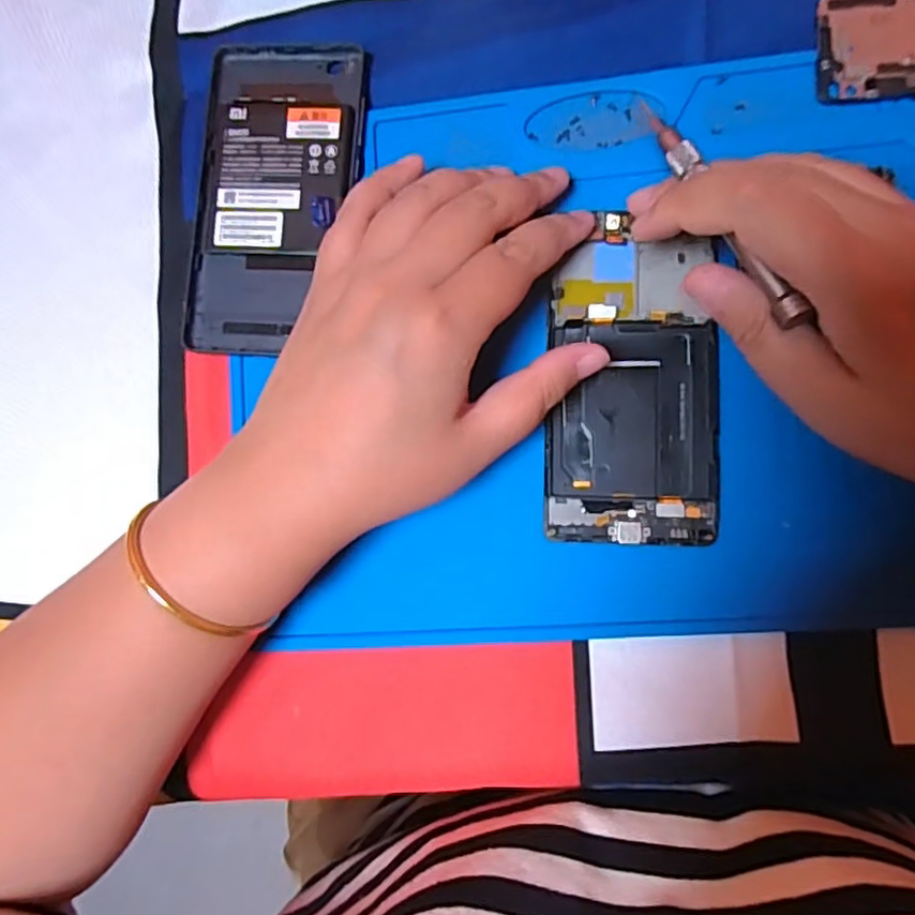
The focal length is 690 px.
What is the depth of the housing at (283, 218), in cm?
29.6
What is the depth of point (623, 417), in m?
0.268
